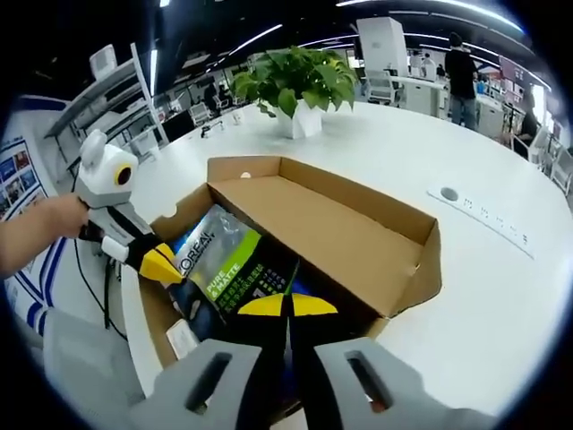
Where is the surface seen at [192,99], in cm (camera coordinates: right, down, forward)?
(-303.9, -357.7, 469.6)

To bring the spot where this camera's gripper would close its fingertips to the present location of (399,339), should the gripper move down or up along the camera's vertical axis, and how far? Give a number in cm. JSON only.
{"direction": "down", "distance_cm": 7.8}

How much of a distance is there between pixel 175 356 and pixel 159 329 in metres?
0.032

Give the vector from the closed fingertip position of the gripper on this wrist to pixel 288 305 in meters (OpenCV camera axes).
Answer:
(-0.010, -0.002, -0.030)

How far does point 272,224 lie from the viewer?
18.8 cm

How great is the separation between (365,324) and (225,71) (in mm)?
6805

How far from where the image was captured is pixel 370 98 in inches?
99.12

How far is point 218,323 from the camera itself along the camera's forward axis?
139 mm

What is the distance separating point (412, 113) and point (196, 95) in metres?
6.259

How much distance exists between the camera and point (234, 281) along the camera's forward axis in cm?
15.0

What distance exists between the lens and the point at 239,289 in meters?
0.146

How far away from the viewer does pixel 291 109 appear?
40.3cm

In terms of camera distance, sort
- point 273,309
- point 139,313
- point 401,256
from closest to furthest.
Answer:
point 273,309 → point 401,256 → point 139,313

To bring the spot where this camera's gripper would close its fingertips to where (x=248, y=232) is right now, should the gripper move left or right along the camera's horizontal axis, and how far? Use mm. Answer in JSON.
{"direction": "left", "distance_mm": 48}

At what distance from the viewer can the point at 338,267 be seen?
0.139m

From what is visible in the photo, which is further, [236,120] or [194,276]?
[236,120]

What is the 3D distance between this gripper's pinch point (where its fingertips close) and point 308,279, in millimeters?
27

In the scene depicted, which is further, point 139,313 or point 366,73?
point 366,73

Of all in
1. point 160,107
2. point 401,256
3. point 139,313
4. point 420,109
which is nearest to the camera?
point 401,256

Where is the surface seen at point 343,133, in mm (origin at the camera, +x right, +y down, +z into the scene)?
(174, -246, 534)

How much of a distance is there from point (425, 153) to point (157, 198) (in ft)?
2.632

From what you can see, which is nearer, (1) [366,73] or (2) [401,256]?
(2) [401,256]

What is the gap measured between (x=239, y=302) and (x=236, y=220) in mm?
81

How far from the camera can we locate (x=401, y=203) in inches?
8.31

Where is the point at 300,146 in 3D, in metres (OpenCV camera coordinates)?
(0.037, -0.186, 0.515)

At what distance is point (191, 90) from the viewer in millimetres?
4502

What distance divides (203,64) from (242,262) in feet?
22.106
